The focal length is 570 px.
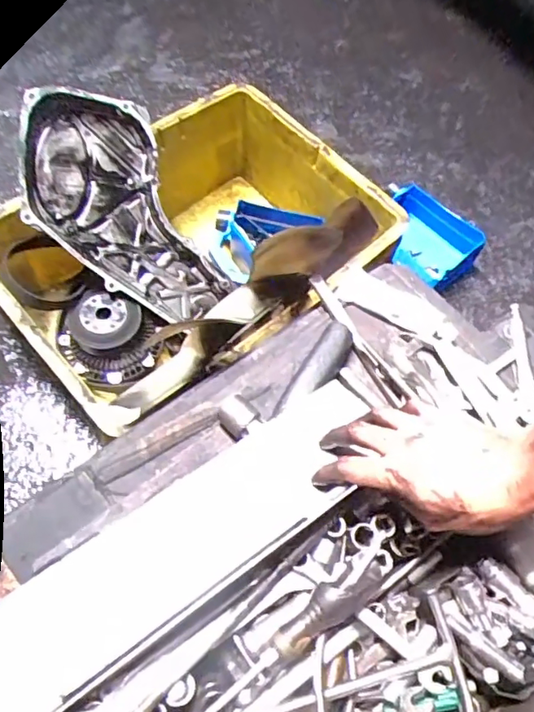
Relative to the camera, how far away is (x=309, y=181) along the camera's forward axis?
0.98 metres

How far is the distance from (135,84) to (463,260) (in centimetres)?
76.8

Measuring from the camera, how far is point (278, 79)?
1291 millimetres

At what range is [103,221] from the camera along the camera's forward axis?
0.85 meters

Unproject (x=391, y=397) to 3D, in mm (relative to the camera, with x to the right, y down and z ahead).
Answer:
(128, 43, 580)

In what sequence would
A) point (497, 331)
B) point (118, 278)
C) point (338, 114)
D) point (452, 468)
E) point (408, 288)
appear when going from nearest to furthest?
point (452, 468) → point (408, 288) → point (497, 331) → point (118, 278) → point (338, 114)

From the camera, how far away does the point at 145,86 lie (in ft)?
3.94

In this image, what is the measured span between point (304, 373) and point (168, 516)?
0.618 ft

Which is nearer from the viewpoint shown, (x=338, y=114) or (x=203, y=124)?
(x=203, y=124)

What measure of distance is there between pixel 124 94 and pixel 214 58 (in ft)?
0.71

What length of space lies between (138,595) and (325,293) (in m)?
0.36

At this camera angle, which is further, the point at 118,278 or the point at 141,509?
the point at 118,278

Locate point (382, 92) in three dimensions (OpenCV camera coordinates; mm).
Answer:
(262, -595, 1278)

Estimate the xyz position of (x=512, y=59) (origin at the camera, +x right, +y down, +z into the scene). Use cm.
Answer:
(62.6, -75.7, 144.4)

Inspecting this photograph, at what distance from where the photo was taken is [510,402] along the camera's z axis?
1.944 ft

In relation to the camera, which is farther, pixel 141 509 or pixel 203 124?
pixel 203 124

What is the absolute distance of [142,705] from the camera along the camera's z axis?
1.319 feet

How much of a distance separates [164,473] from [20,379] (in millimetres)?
494

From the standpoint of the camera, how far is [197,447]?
558 millimetres

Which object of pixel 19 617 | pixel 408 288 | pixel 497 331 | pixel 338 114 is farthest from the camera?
pixel 338 114

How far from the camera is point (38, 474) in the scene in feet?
2.82

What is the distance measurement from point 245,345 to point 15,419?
41.6 centimetres

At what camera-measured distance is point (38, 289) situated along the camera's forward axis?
101.7 centimetres
